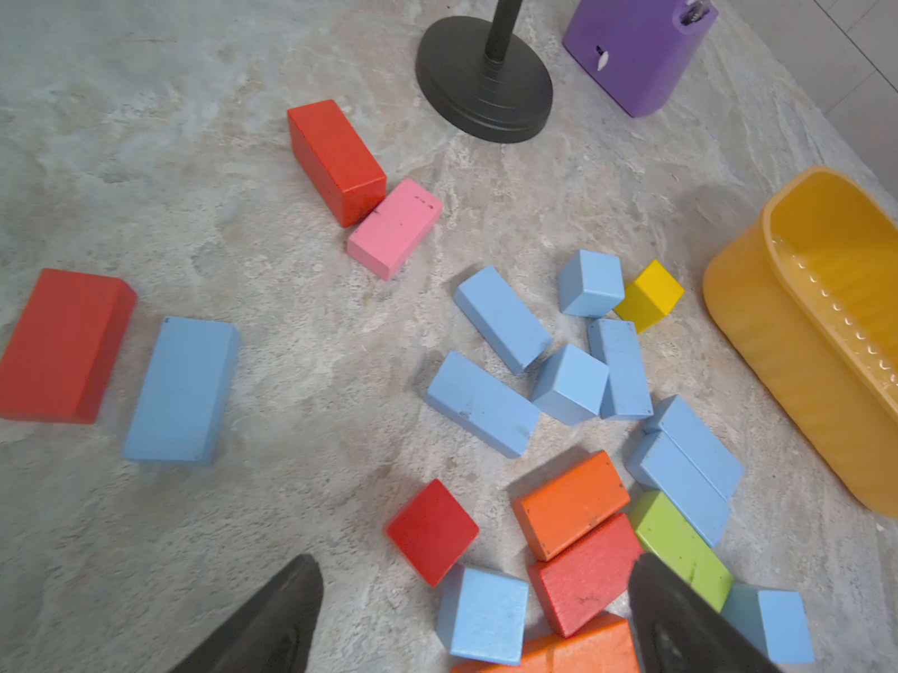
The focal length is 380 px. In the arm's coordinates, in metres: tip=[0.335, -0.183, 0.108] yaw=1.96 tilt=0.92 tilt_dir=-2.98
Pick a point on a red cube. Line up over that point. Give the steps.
Red cube: pixel (433, 531)
Going straight down, the gripper lands at: (432, 552)
Error right in the picture ~ 0.000 m
Error up in the picture ~ 0.008 m
Picture right, in the arm's axes = (cos(yaw), sin(yaw)) = (cos(1.96), sin(1.96)) = (-0.379, 0.925)
Picture up, in the arm's axes = (-sin(yaw), cos(yaw)) = (-0.925, -0.379)
Move = error right * picture right + error up * picture up = 0.000 * (-0.379, 0.925) + 0.008 * (-0.925, -0.379) = (-0.007, -0.003) m
Target = tip + move = (0.335, -0.183) + (-0.007, -0.003) = (0.328, -0.186) m
Length of the move = sqrt((-0.007)**2 + (-0.003)**2) = 0.008 m
Lined up already (within 0.02 m)? 0.008 < 0.02, so yes
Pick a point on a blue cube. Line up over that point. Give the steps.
Blue cube: pixel (483, 612)
Going straight down, the gripper lands at: (432, 552)
Error right in the picture ~ 0.022 m
Error up in the picture ~ -0.021 m
Picture right, in the arm's axes = (cos(yaw), sin(yaw)) = (cos(1.96), sin(1.96)) = (-0.379, 0.925)
Picture up, in the arm's axes = (-sin(yaw), cos(yaw)) = (-0.925, -0.379)
Move = error right * picture right + error up * picture up = 0.022 * (-0.379, 0.925) + (-0.021) * (-0.925, -0.379) = (0.011, 0.028) m
Target = tip + move = (0.335, -0.183) + (0.011, 0.028) = (0.346, -0.155) m
Length of the move = sqrt(0.011**2 + 0.028**2) = 0.030 m
Lined up already (within 0.02 m)? 0.030 >= 0.02, so no
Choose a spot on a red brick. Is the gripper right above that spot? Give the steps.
Red brick: pixel (59, 343)
Going straight down, the gripper lands at: (432, 552)
Error right in the picture ~ -0.154 m
Error up in the picture ~ 0.073 m
Picture right, in the arm's axes = (cos(yaw), sin(yaw)) = (cos(1.96), sin(1.96)) = (-0.379, 0.925)
Picture up, in the arm's axes = (-sin(yaw), cos(yaw)) = (-0.925, -0.379)
Move = error right * picture right + error up * picture up = -0.154 * (-0.379, 0.925) + 0.073 * (-0.925, -0.379) = (-0.009, -0.170) m
Target = tip + move = (0.335, -0.183) + (-0.009, -0.170) = (0.326, -0.353) m
Length of the move = sqrt((-0.009)**2 + (-0.170)**2) = 0.170 m
Lined up (within 0.02 m)? 0.170 >= 0.02, so no
